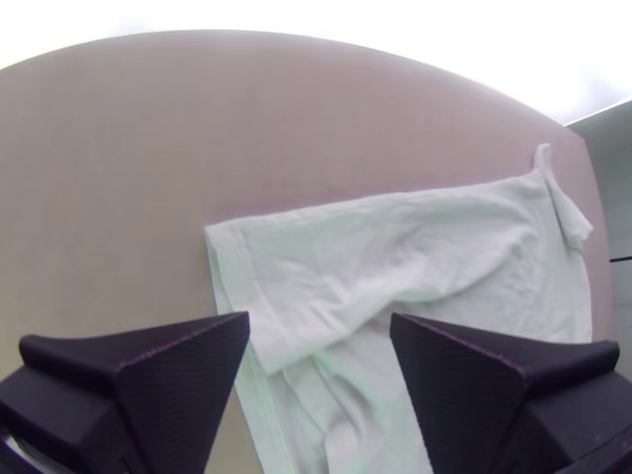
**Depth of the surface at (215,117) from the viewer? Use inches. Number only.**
7.5

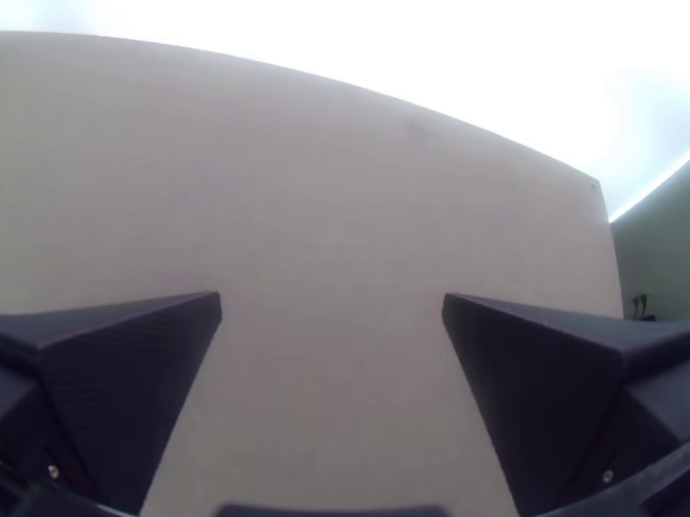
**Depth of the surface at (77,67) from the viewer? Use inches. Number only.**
12.8

